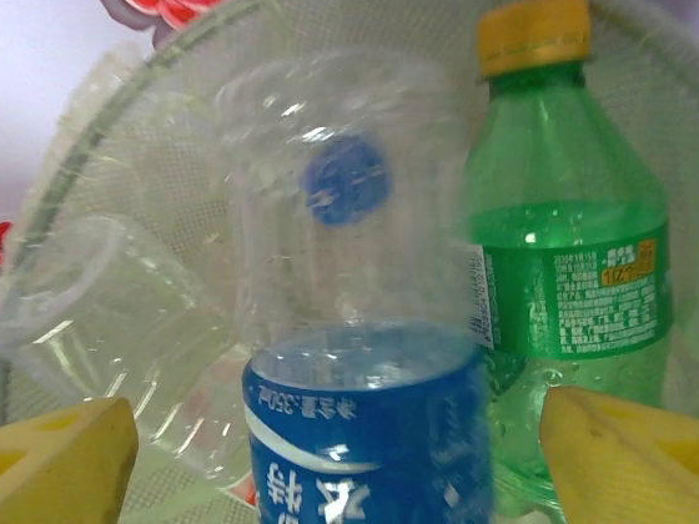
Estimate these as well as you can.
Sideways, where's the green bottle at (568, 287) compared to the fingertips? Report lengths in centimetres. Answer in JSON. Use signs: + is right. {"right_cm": 6.2}
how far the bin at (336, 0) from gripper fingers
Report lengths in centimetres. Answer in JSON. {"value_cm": 16.3}
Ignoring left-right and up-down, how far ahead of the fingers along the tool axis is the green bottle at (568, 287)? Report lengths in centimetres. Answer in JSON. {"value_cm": 4.0}
